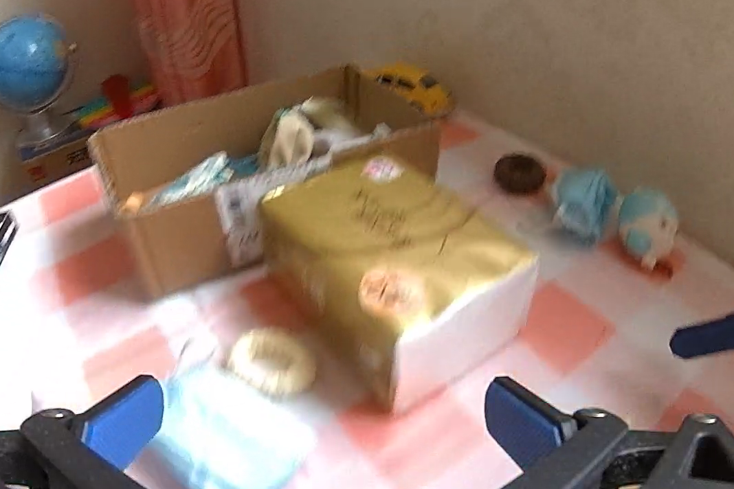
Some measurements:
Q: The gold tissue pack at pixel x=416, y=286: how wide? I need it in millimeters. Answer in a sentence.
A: The breadth of the gold tissue pack at pixel x=416, y=286 is about 138 millimeters.
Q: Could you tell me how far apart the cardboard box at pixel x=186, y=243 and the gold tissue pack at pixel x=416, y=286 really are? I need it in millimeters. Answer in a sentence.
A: The distance from the cardboard box at pixel x=186, y=243 to the gold tissue pack at pixel x=416, y=286 is 142 millimeters.
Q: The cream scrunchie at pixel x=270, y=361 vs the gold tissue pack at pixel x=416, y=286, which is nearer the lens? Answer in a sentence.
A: Checking the cream scrunchie at pixel x=270, y=361 against the gold tissue pack at pixel x=416, y=286, the one with less depth is the gold tissue pack.
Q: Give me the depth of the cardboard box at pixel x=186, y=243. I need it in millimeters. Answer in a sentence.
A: The cardboard box at pixel x=186, y=243 appears at a camera distance of 296 millimeters.
